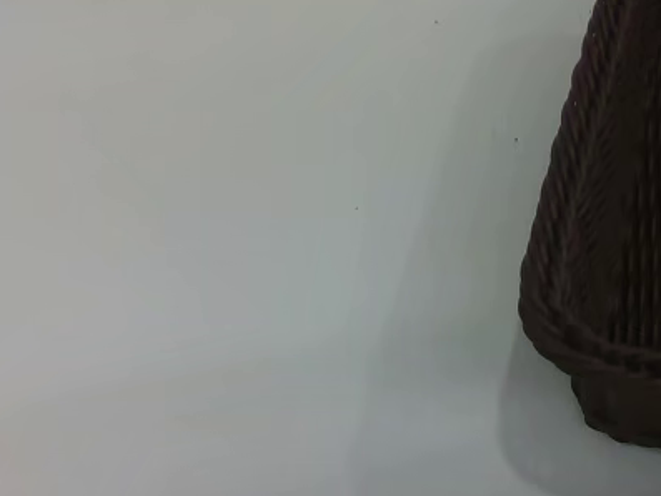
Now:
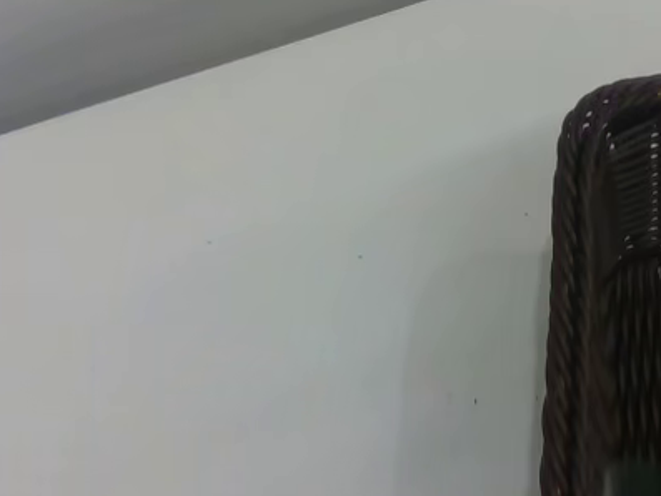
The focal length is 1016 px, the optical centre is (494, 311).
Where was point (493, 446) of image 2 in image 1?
[522, 159]
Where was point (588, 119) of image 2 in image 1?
out of view
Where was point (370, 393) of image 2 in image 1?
[422, 103]
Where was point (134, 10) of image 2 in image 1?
out of view
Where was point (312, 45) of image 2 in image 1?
out of view
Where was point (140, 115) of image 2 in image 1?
out of view
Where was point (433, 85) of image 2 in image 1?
out of view
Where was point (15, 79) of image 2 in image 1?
out of view
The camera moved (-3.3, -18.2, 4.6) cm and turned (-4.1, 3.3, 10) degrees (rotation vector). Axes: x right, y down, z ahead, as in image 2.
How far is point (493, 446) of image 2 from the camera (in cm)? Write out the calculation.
In image 1: (522, 159)
Lens distortion: small
Corrected for the turn = (522, 159) rotated by (4.1, -3.3, -10) degrees = (430, 86)
Shift in y = 86 - 446 = -360 px
Pixels from centre = 86 - 311 = -225 px
Depth = (focal length * move down - pixels from centre * move ahead) / shift = (1016 * (-18.2) - (-225) * 4.6) / (-360) = (-18491.2 - (-1035)) / (-360) = -17456.2 / (-360) = 48.5 cm
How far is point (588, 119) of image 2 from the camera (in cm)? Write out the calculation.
In image 1: out of view, so can't triangulate
Depth ~ 45.9 cm
